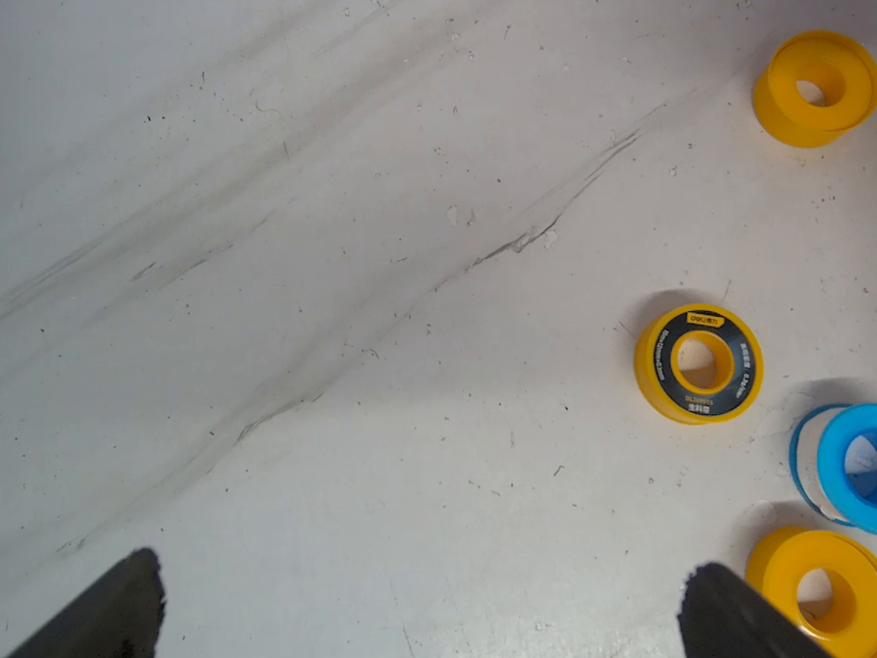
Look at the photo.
Someone faces the lens and wants the black-and-yellow sealing-tape spool at pixel [689, 403]. Starting from the blue-white spool at pixel [868, 470], which way should they reach, their right or left? -> Right.
If you're looking at the black-and-yellow sealing-tape spool at pixel [689, 403] in the image and want to look at the blue-white spool at pixel [868, 470] next, which way do you shift your gaze, left or right? -> Right.
